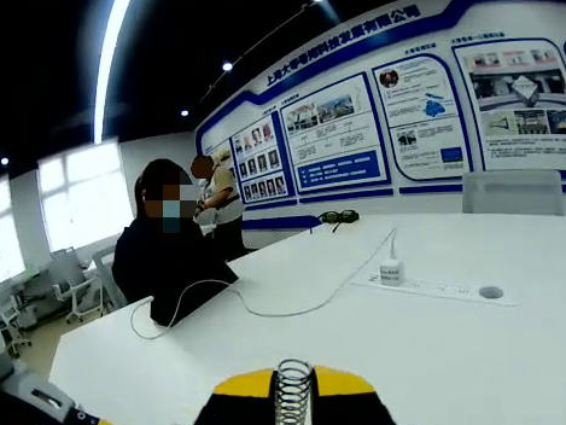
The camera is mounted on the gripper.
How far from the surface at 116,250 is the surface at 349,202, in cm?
About 216.7 cm.
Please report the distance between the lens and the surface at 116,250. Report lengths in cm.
Its depth is about 76.3 cm.
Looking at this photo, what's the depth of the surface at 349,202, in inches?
About 98.7 in from the camera.
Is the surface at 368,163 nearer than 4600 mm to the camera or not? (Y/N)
Y
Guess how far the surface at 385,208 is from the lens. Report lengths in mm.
Looks like 2218 mm.
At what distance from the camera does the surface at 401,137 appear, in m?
It's roughly 1.928 m from the lens.
